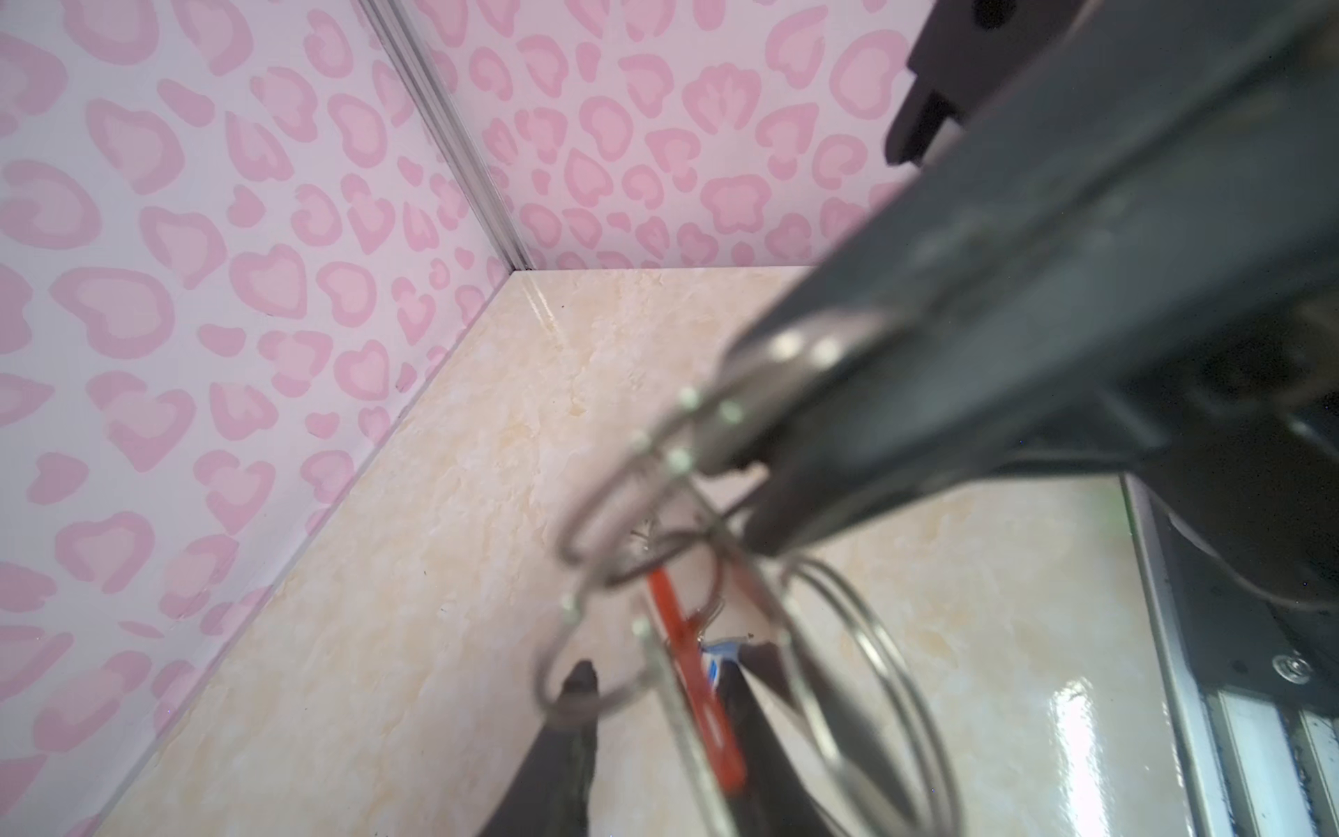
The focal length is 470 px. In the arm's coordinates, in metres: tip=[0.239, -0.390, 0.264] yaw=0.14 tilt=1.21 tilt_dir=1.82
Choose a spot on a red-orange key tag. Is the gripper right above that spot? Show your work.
Red-orange key tag: pixel (698, 689)
Spot straight below the gripper: (764, 808)
Offset right in the picture ~ 0.014 m (as if seen from straight overhead; perspective puts the point's pixel left of the landing spot)
Offset up in the picture ~ -0.005 m (as if seen from straight overhead; perspective puts the point's pixel above the landing spot)
Picture right, in the arm's axes = (cos(yaw), sin(yaw)) = (cos(0.14), sin(0.14)) = (0.990, 0.140)
Picture up, in the arm's axes = (-sin(yaw), cos(yaw)) = (-0.140, 0.990)
Move = offset right * picture right + offset up * picture up = 0.014 * (0.990, 0.140) + (-0.005) * (-0.140, 0.990) = (0.015, -0.003) m
Target = tip + move = (0.239, -0.390) + (0.015, -0.003) = (0.254, -0.393) m
Distance to move = sqrt(0.015**2 + (-0.003)**2) = 0.015 m
Lined up (within 0.02 m)? 0.015 < 0.02, so yes
